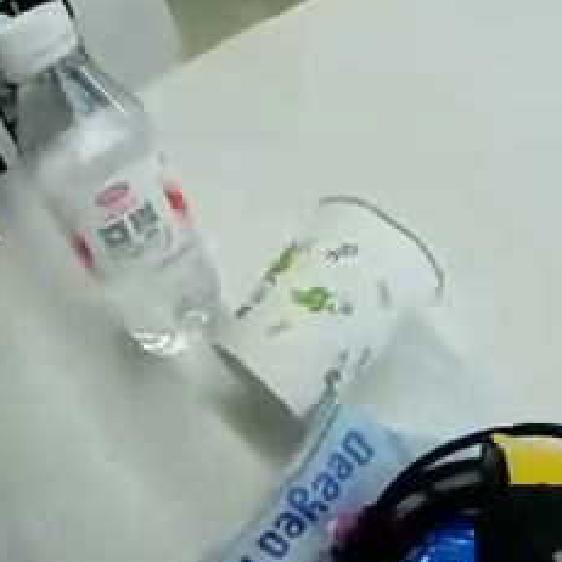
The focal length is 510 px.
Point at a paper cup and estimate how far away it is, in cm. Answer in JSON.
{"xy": [336, 293], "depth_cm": 18.5}
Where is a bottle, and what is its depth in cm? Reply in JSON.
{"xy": [88, 137], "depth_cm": 18.8}
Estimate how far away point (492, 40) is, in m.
0.421
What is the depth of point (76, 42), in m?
0.181
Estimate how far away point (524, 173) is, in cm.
27.7
